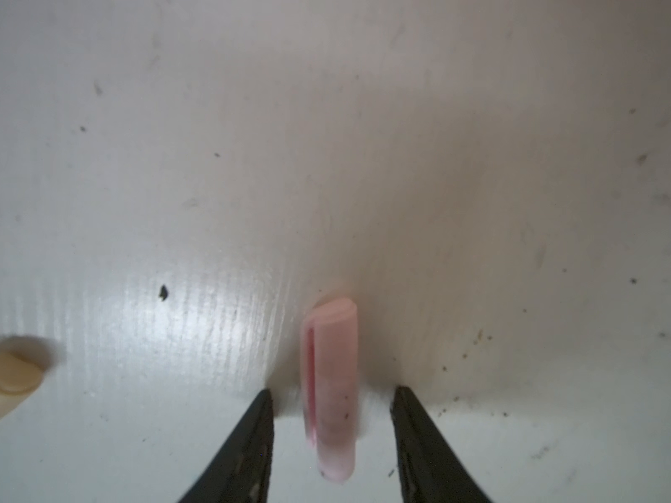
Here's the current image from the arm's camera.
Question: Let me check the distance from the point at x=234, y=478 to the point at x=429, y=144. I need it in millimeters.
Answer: roughly 91 mm

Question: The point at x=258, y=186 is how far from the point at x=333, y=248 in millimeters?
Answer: The distance is about 27 mm.

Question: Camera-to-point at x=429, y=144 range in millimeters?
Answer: 75 mm or so.

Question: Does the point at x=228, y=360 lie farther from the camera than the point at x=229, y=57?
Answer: Yes

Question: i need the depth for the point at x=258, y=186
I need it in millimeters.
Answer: Looks like 76 mm.

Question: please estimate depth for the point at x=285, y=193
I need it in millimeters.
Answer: Approximately 77 mm.

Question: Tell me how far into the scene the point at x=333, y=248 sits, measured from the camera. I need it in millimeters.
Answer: Approximately 83 mm.

